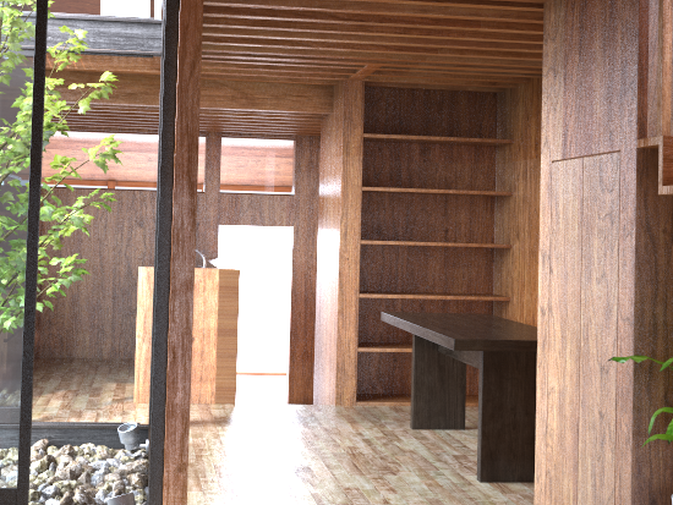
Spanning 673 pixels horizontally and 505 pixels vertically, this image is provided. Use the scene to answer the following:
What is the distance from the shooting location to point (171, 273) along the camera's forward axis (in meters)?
4.58

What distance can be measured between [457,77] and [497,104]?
2.91 ft

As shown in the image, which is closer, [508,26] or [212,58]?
[508,26]

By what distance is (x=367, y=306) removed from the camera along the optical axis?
8104 mm

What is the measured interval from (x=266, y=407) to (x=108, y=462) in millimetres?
1600

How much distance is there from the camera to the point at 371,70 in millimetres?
7145

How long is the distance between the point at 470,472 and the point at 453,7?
237cm

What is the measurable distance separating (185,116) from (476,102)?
4.06 meters

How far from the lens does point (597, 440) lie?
4327mm

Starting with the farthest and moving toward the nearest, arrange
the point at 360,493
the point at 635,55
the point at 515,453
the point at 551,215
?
the point at 515,453 → the point at 360,493 → the point at 551,215 → the point at 635,55

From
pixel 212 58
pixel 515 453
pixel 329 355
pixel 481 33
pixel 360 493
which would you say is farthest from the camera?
pixel 329 355

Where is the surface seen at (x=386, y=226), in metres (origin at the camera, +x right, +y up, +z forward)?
(0.37, 0.19, 8.11)

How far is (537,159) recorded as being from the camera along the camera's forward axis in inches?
291

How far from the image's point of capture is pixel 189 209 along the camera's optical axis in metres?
4.58

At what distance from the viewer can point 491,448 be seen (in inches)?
216

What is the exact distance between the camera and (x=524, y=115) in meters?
7.65

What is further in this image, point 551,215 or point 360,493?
point 360,493

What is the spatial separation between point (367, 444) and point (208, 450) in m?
0.94

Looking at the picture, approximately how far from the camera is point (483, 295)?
803 cm

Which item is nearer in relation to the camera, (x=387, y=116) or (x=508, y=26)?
(x=508, y=26)

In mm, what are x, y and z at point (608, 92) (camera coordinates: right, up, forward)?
(1062, 628, 4255)

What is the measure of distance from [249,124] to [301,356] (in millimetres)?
2287

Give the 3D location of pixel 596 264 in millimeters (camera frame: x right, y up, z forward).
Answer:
(1027, -46, 4353)
